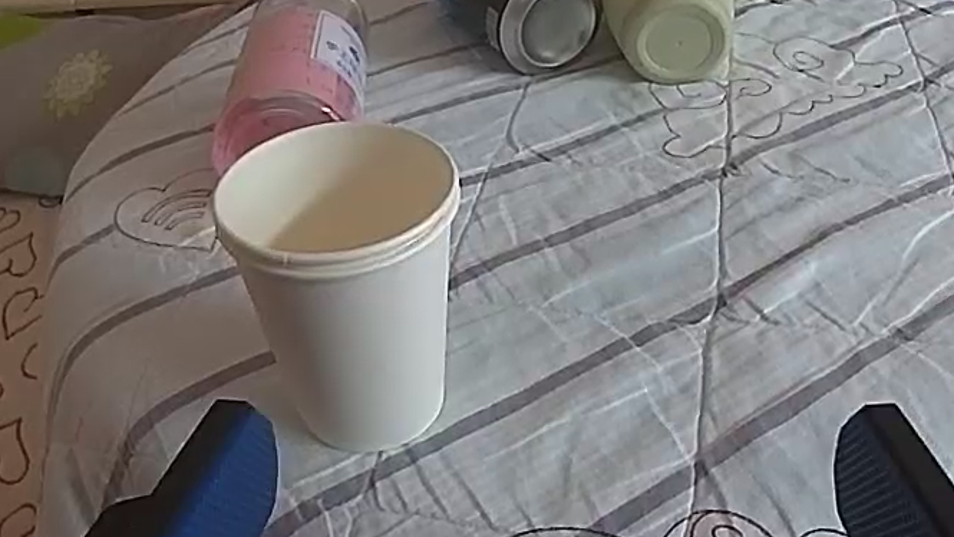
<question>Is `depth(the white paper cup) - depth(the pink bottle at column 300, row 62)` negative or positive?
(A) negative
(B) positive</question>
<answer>A</answer>
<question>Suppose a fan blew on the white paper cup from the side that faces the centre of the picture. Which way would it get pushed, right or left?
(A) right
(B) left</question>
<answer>B</answer>
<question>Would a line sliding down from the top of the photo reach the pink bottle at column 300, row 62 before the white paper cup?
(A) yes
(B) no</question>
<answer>A</answer>
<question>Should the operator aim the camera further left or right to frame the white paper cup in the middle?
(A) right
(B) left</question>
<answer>B</answer>
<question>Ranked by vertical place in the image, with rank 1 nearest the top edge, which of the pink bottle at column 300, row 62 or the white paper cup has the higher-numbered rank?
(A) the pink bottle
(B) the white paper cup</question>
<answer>B</answer>
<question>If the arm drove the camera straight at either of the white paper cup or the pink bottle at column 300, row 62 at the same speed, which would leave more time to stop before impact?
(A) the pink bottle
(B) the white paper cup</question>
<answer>A</answer>
